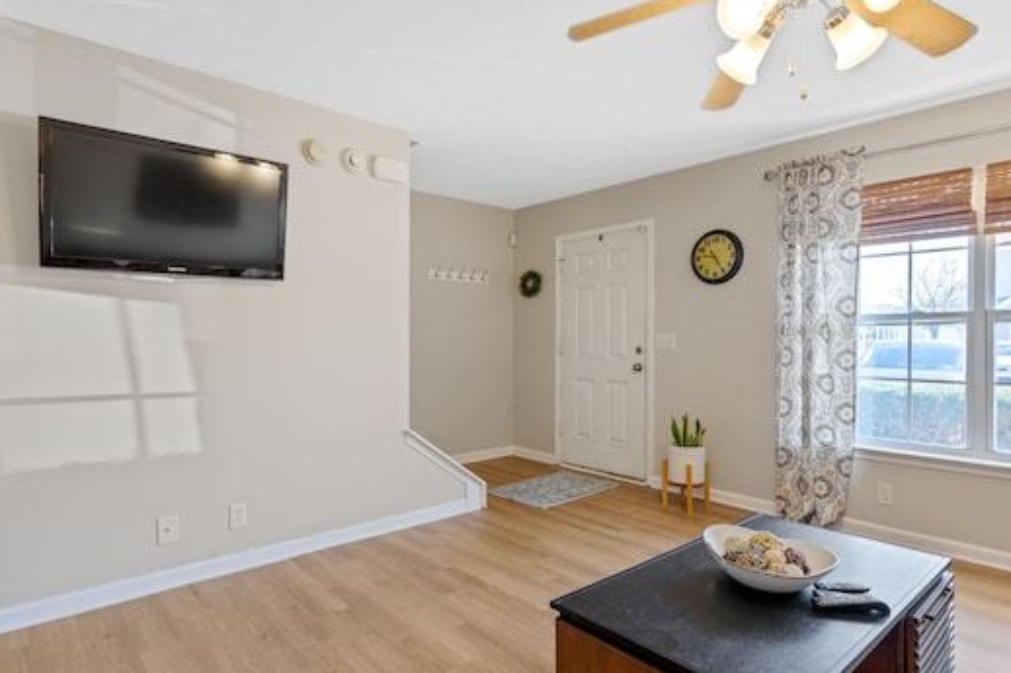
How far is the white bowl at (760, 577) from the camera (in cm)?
162.9
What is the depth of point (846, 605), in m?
1.484
